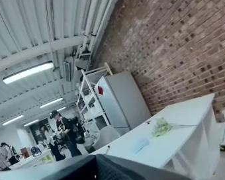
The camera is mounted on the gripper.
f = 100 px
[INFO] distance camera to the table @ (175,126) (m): 0.62
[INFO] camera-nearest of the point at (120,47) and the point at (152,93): point at (152,93)
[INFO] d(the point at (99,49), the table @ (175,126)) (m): 2.40
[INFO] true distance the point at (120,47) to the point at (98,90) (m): 0.93
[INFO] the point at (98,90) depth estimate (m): 1.80
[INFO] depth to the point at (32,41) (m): 1.60
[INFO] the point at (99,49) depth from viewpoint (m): 2.51
